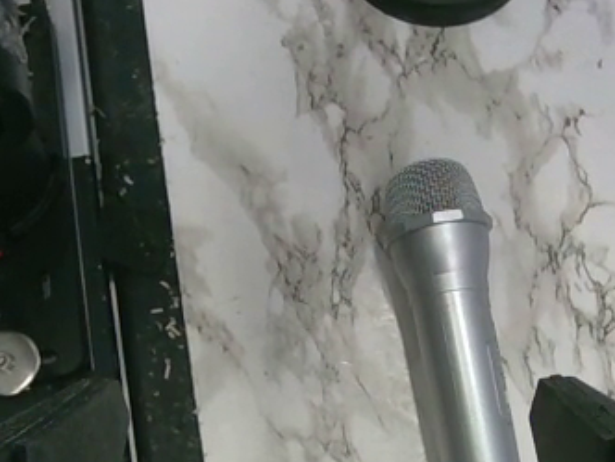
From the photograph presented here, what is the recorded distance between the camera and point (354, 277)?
0.353m

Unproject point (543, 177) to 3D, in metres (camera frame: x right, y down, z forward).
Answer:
(0.122, -0.028, 0.372)

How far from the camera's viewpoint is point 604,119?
384mm

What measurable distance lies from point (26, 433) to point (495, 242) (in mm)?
284

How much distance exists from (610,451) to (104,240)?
304mm

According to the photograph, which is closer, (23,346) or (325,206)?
(23,346)

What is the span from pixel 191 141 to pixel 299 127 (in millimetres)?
55

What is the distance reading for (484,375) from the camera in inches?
11.79

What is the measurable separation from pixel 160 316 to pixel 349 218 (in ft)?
0.341

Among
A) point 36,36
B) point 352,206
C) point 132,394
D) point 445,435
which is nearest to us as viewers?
point 445,435

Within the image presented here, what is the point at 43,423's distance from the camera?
0.376 ft

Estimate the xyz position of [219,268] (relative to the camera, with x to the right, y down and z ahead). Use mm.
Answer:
(-42, 18, 355)

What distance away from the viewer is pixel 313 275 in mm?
353

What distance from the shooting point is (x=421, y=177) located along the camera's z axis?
324 millimetres

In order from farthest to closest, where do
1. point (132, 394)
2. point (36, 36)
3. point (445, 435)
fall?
point (36, 36) → point (132, 394) → point (445, 435)

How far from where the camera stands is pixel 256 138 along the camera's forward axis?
15.00 inches

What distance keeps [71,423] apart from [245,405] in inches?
8.44

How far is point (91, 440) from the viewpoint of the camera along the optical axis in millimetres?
130

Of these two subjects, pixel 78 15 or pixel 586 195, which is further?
pixel 78 15

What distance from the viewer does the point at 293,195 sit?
36.9 cm

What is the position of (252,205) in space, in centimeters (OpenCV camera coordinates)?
(-2.7, -1.2, 36.7)

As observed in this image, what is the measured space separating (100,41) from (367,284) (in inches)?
7.71

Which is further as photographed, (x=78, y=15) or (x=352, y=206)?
(x=78, y=15)
